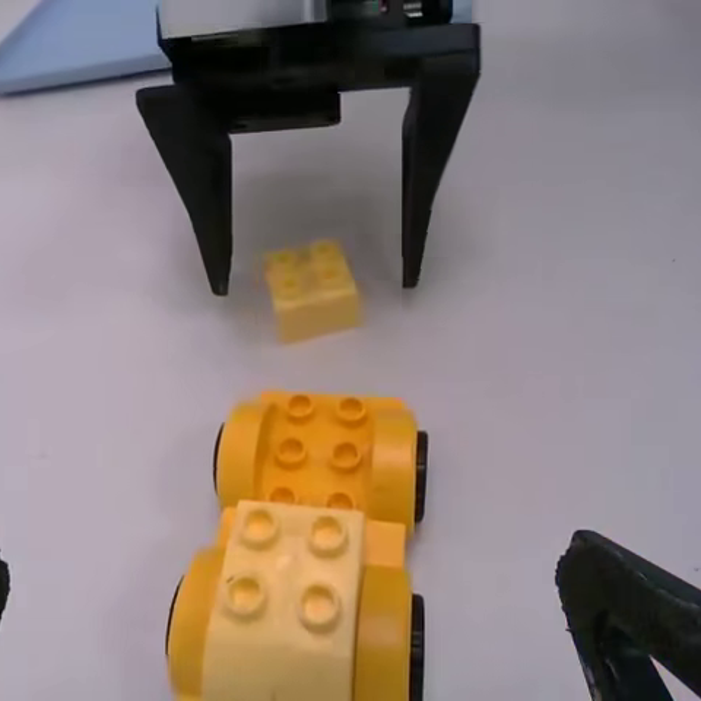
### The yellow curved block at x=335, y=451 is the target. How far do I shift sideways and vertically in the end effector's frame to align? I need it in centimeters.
1.7 right / 2.5 down

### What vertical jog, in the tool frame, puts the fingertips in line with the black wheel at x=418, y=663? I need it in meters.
0.045 down

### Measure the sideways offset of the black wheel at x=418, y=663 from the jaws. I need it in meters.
0.032 right

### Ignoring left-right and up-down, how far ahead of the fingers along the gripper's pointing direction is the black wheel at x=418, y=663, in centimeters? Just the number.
1.4

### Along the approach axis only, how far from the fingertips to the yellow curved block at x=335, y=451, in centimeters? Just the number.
6.6

